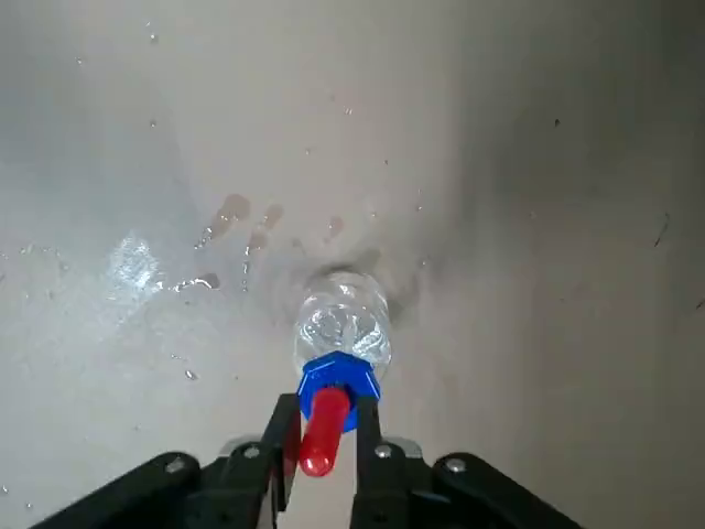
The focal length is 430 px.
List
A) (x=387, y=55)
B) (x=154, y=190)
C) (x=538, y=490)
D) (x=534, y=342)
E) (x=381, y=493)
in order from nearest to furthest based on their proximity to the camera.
1. (x=381, y=493)
2. (x=387, y=55)
3. (x=154, y=190)
4. (x=534, y=342)
5. (x=538, y=490)

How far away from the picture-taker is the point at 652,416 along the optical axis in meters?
0.30

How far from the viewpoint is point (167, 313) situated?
28.8cm

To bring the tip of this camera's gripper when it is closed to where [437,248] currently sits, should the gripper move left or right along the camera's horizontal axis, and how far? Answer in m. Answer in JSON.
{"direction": "right", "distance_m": 0.062}

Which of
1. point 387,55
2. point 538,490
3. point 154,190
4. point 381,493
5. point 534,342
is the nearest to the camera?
point 381,493

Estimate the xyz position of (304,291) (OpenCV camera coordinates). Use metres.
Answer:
(-0.032, 0.016, 0.281)

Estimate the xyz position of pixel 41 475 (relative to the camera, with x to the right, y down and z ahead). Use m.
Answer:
(-0.240, 0.160, 0.325)

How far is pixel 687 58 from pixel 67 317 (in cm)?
41.8

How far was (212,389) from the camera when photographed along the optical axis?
11.89 inches

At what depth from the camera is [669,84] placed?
0.24 m

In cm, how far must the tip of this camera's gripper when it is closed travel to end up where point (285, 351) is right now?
14.2

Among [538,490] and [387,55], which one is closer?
[387,55]

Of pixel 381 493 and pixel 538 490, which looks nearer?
pixel 381 493

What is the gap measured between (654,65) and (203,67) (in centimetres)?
26.0

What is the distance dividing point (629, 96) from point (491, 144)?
0.08 metres

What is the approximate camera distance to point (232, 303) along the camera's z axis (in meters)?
0.28

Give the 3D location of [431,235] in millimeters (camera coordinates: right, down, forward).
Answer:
(49, -20, 269)

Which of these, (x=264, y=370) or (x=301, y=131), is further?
(x=264, y=370)

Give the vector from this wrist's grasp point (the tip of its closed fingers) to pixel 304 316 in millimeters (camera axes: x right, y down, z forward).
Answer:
(-17, -29, 65)

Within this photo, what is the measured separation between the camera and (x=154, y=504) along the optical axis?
94 millimetres

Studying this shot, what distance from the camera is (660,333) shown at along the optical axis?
0.28m

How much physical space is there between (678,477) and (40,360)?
0.47 m

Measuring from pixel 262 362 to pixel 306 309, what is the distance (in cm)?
7.1

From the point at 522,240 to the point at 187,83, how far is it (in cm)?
22.5

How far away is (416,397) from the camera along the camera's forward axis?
0.984ft

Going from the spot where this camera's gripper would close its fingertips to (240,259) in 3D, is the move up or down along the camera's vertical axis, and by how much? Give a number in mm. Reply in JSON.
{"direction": "up", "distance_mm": 59}

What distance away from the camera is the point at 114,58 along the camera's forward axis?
24.7 centimetres
